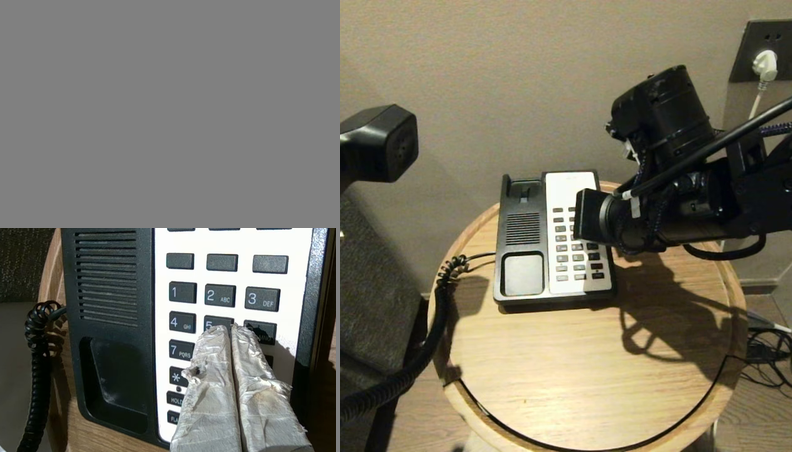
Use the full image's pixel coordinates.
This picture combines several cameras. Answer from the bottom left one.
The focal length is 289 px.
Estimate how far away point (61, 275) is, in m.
0.240
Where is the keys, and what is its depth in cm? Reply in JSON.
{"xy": [220, 295], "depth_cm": 13.5}
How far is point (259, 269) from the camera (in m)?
0.125
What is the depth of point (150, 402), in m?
0.173
